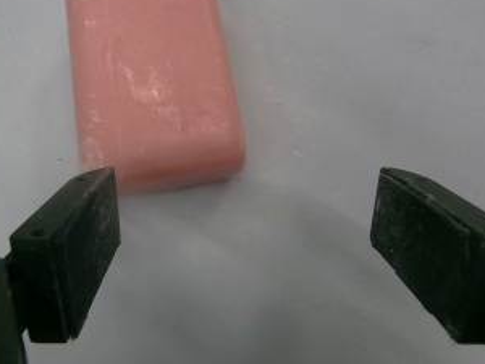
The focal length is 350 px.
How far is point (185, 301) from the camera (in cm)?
12.4
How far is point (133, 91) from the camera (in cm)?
11.0
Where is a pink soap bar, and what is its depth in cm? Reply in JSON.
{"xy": [159, 125], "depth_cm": 10.7}
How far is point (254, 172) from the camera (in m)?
0.132
